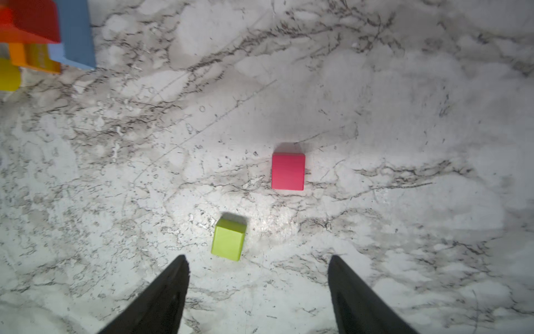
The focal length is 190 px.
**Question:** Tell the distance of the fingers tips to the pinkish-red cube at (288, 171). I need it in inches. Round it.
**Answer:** about 3 in

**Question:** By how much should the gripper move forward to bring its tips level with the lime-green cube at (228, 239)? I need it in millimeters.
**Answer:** about 70 mm

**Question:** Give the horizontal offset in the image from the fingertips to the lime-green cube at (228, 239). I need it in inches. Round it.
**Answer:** 1 in to the left

